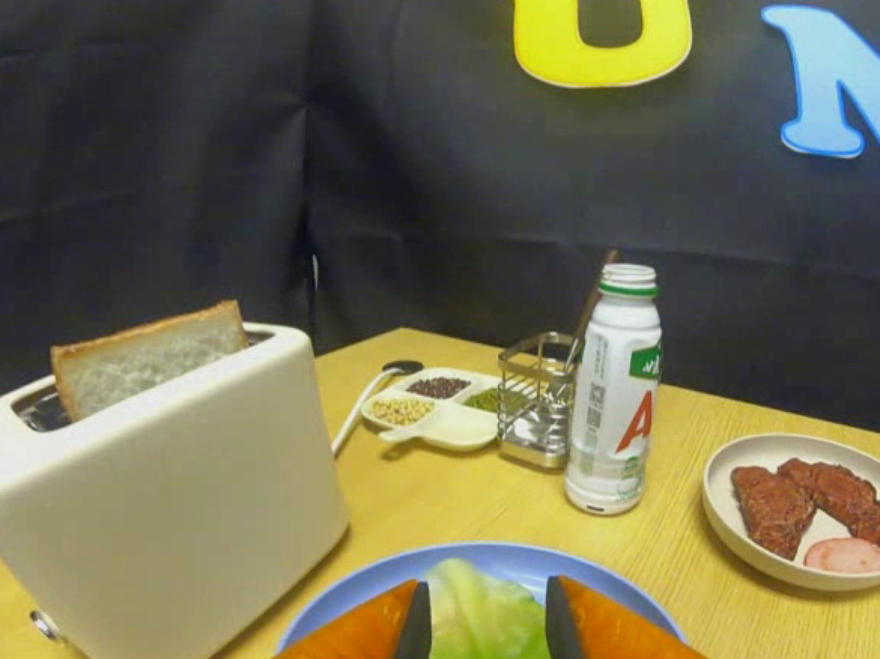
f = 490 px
Between the wooden worktop and the cream toaster, the lens is nearest to the cream toaster.
Width-wise, the white bottle comes in at 5.8 centimetres.
When the spoon and the cream tray are compared by camera distance, the farther is the spoon.
The scene depth at the blue plate is 24.3 centimetres.
